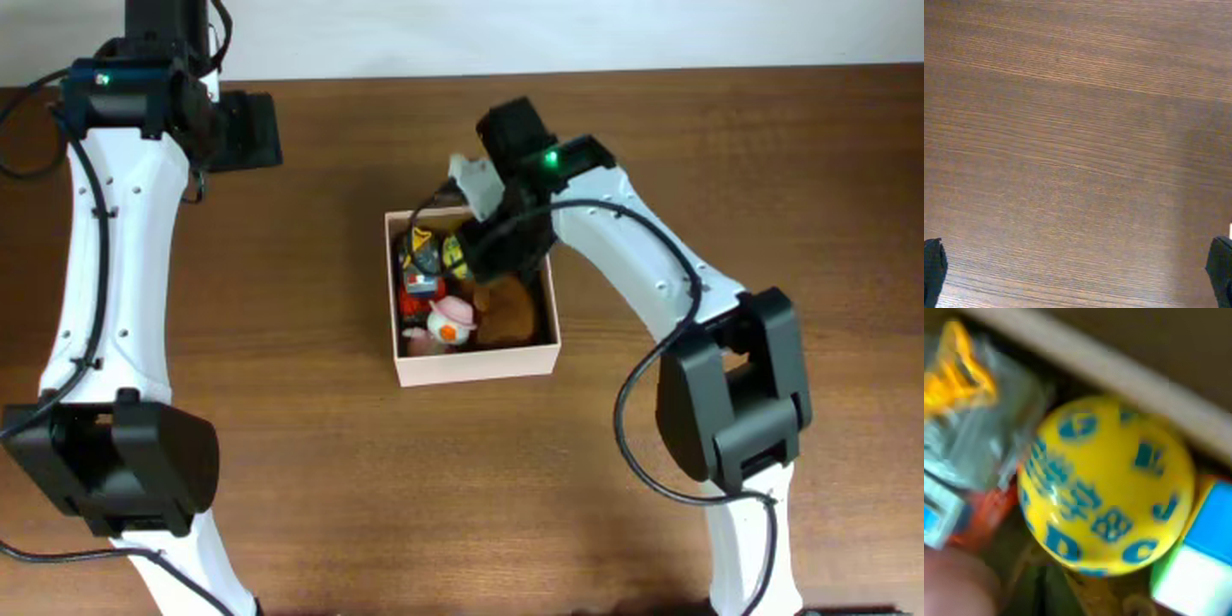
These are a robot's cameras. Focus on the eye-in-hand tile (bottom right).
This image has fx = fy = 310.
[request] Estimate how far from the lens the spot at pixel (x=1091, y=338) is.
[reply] It's 15.7 centimeters away.
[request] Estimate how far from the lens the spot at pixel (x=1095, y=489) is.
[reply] It's 9.9 centimeters away.
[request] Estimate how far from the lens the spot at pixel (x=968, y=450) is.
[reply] It's 10.5 centimeters away.
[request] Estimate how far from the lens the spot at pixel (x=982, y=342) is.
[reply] It's 9.4 centimeters away.
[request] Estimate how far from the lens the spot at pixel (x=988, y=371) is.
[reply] It's 9.5 centimeters away.
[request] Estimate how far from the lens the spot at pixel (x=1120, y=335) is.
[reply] It's 15.5 centimeters away.
